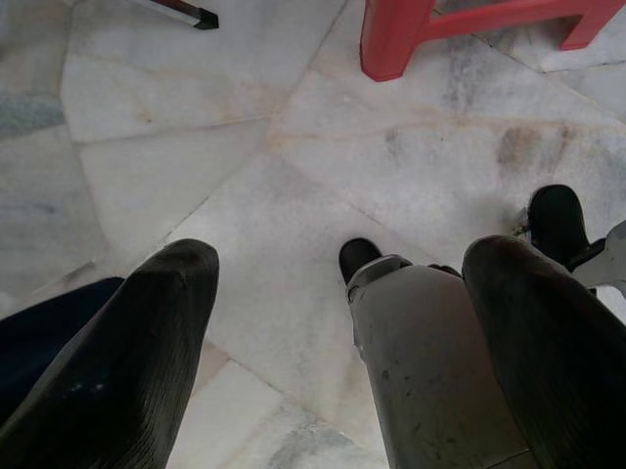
[INFO] lens-to-spot at pixel (25, 273) distance: 65.6 cm.
[INFO] lens-to-spot at pixel (171, 99) distance: 62.5 cm.
[INFO] lens-to-spot at pixel (574, 322) distance: 6.4 cm.
[INFO] lens-to-spot at pixel (463, 204) distance: 60.5 cm.
[INFO] lens-to-spot at pixel (167, 302) distance: 6.9 cm.
[INFO] lens-to-spot at pixel (442, 168) distance: 60.5 cm.
